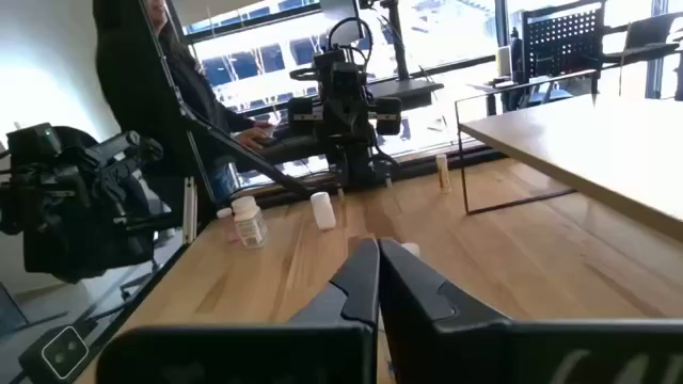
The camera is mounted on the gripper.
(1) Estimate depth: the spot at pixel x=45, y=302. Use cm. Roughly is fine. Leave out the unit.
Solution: 216
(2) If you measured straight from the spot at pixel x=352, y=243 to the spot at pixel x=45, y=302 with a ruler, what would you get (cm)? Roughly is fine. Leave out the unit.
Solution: 259
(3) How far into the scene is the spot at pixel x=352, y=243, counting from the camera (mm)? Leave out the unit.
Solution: 538
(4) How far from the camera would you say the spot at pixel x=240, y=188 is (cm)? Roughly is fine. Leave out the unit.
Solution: 86
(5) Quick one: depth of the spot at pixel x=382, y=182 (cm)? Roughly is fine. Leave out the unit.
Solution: 75
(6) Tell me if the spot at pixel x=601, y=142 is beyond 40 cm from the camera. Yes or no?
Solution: no
